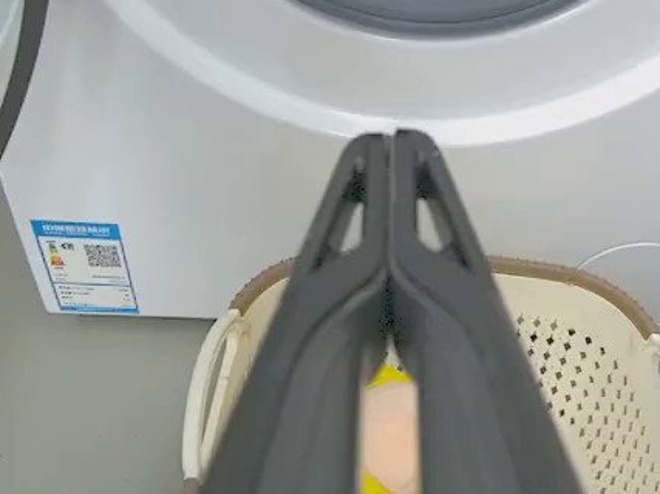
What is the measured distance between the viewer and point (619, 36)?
1.557 feet

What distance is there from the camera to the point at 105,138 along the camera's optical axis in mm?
553

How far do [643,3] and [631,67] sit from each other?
0.151ft

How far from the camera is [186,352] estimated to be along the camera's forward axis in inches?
27.62

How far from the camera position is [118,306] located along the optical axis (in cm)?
68.4

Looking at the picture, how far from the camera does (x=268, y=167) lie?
556mm

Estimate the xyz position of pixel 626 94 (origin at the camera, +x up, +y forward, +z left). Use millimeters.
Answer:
(105, 490, -204)

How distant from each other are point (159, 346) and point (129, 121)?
0.802ft

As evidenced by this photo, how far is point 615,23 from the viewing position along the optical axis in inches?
18.46

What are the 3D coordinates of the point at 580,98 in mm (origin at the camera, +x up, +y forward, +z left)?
(105, 503, -175)

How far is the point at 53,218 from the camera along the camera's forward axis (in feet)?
2.013

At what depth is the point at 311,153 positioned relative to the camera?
541 mm

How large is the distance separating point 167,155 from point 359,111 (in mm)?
143

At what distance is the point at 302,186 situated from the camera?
1.850 feet

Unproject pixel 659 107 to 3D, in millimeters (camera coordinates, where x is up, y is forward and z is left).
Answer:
(96, 491, -227)
